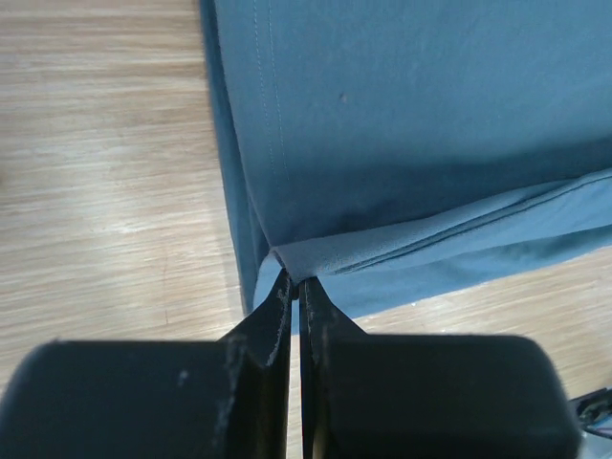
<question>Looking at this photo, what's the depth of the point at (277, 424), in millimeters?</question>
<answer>62 mm</answer>
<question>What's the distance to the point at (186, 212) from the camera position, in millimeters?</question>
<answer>184 mm</answer>
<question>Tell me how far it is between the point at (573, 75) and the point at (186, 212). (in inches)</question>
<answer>9 in</answer>
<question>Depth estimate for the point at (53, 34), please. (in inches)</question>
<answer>5 in</answer>
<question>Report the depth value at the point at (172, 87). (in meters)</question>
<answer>0.15 m</answer>
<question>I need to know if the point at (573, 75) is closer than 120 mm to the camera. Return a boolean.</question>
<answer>false</answer>
